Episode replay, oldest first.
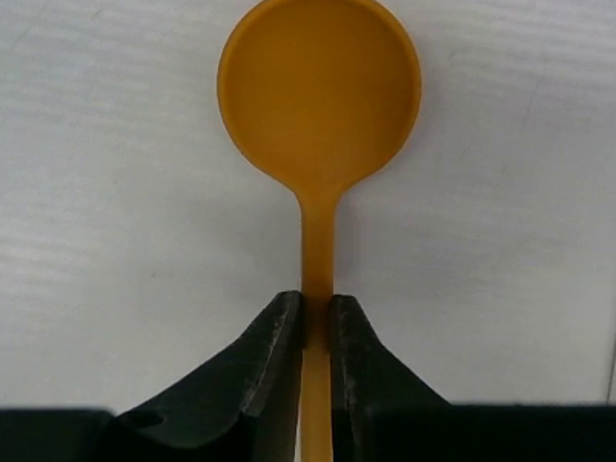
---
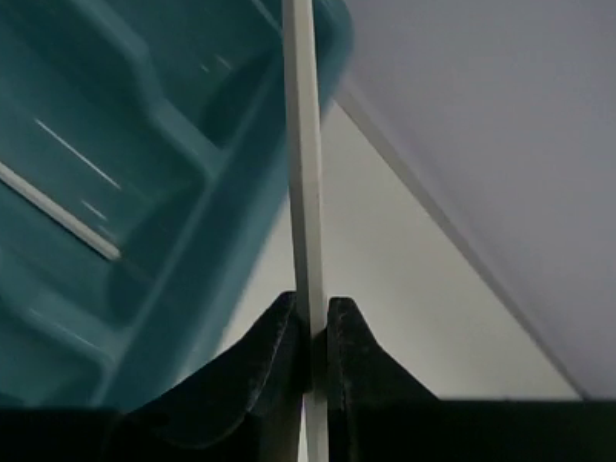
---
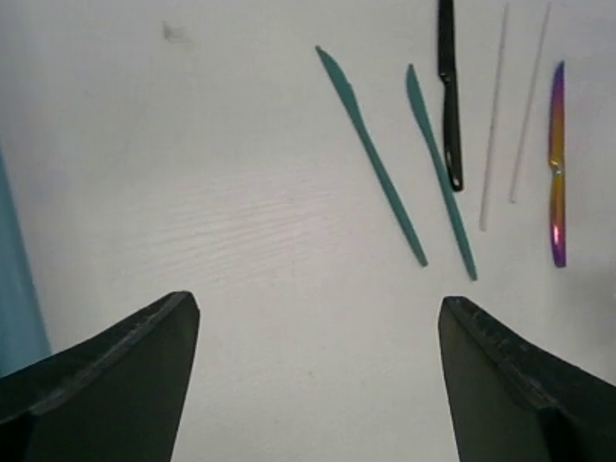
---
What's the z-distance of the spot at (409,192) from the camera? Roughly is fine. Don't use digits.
Nineteen inches.
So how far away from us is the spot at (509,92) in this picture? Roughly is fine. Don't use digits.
Twenty-two inches.
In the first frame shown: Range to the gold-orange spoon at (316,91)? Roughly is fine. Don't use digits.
Five inches.
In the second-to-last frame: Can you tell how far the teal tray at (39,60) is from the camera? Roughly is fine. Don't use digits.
Twelve inches.
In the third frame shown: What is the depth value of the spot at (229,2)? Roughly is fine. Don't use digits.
Seventeen inches.
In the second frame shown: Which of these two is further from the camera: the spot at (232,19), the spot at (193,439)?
The spot at (232,19).
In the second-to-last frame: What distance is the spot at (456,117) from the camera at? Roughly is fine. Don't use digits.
Twenty-one inches.
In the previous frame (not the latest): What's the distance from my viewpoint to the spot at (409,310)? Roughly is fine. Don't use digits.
Twenty-three inches.
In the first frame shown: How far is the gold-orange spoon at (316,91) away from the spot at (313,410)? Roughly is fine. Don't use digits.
Three inches.
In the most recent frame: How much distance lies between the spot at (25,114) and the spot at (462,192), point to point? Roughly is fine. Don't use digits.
Thirteen inches.
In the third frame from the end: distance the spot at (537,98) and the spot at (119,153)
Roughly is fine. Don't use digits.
Four inches.
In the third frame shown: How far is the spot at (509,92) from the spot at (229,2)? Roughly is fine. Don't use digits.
Eleven inches.
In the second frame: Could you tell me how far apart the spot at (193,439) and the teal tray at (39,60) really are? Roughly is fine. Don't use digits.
Eleven inches.
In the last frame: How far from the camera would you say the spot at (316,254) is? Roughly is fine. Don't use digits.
Seventeen inches.
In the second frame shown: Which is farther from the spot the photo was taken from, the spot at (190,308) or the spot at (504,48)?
The spot at (504,48).
